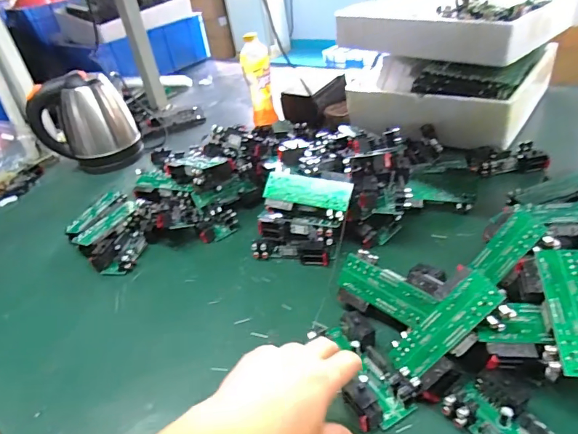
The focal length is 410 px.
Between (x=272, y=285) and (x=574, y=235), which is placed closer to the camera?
(x=574, y=235)

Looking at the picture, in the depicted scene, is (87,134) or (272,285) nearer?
(272,285)

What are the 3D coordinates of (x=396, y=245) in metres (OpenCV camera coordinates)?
(0.155, 0.040, 0.593)

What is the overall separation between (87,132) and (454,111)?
77.0cm

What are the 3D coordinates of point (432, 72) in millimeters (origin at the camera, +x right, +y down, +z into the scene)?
(265, -265, 755)

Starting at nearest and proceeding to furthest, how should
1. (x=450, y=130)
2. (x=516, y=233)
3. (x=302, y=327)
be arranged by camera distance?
(x=516, y=233) → (x=302, y=327) → (x=450, y=130)

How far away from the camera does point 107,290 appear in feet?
1.990

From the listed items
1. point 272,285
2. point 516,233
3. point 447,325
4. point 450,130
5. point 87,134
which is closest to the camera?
point 447,325

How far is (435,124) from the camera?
30.26 inches

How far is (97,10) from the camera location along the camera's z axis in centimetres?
143.7

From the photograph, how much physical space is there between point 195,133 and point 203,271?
56.4cm

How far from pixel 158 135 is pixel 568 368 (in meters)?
0.977

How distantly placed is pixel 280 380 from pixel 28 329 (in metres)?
0.429

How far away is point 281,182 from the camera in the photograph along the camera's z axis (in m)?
0.596

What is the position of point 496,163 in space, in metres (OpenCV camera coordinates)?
(0.351, -0.090, 0.692)

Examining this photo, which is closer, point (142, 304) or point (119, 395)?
point (119, 395)

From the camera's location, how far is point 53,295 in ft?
2.009

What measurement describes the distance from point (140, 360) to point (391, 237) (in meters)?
0.368

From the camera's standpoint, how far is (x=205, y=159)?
704 millimetres

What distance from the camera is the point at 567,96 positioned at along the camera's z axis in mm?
967

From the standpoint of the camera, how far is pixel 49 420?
0.432 m

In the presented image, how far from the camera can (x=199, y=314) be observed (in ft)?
1.755

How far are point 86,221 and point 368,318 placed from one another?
51.6 cm
